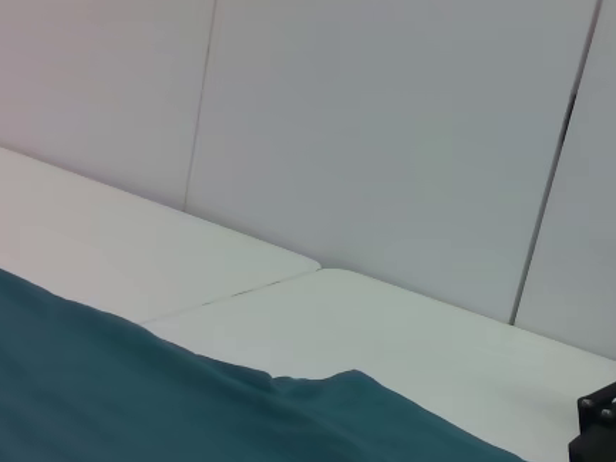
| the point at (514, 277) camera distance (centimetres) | 80.1 |
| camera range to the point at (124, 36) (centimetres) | 98.4 |
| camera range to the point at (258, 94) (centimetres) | 91.5 |
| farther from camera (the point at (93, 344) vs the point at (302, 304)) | point at (302, 304) |
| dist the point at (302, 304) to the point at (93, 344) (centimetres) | 22.0 |
